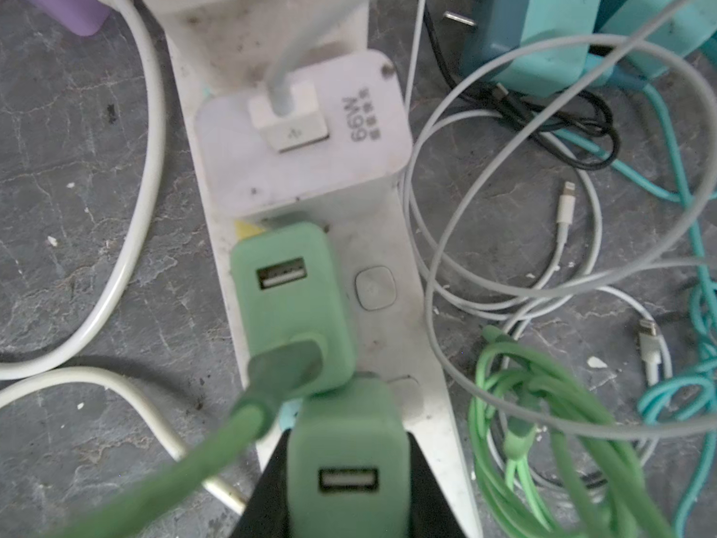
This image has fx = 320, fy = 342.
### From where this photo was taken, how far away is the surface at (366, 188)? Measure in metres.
0.081

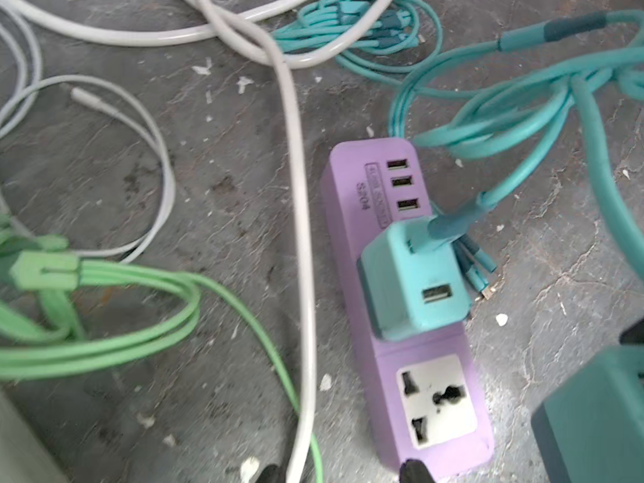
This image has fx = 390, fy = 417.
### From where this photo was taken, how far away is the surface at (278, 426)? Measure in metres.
0.188

